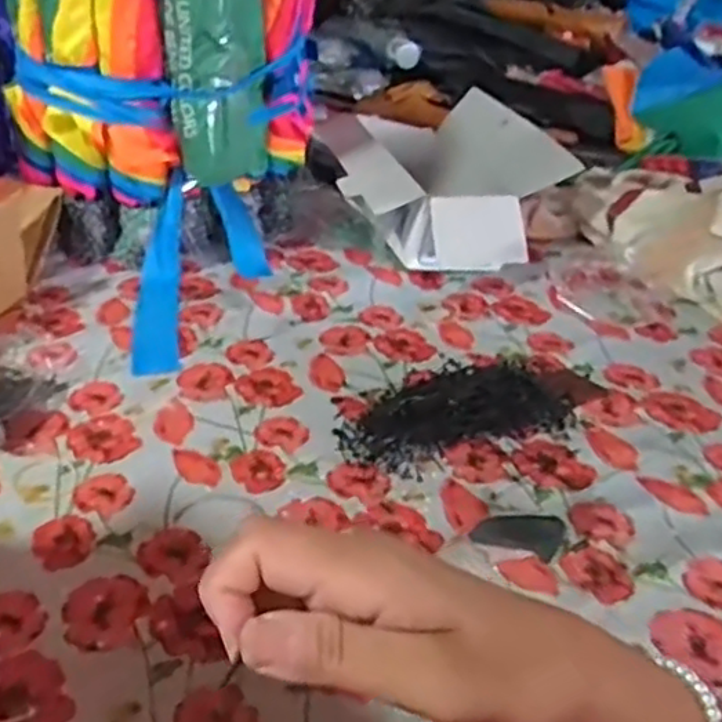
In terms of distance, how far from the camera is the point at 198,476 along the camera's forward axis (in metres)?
0.523

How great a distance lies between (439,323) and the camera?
0.714 m

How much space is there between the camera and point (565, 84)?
1.079 meters

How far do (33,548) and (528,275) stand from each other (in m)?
0.540

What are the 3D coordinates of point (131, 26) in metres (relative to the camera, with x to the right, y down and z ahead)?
(-0.193, -0.282, 0.629)

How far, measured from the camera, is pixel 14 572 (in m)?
0.446

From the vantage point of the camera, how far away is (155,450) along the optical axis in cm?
54.1

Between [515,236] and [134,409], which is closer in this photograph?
[134,409]

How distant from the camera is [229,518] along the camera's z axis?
488 mm

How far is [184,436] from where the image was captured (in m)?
0.554

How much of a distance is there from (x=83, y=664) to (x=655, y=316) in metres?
0.559

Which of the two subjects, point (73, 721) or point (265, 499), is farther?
point (265, 499)

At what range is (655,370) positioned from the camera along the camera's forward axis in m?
0.675

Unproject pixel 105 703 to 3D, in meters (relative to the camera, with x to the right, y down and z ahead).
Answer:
(-0.125, 0.166, 0.385)

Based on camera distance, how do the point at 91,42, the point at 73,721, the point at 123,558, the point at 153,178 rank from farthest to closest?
the point at 153,178, the point at 91,42, the point at 123,558, the point at 73,721

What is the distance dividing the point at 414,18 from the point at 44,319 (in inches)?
30.65

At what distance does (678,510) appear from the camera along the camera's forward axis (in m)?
0.532

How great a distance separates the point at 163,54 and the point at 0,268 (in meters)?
0.234

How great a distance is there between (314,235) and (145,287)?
20.4 centimetres

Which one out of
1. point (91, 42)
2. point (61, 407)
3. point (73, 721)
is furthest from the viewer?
point (91, 42)

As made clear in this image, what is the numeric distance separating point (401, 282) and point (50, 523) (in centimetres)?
41.4

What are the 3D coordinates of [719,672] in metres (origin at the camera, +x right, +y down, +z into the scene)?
(0.183, 0.159, 0.433)
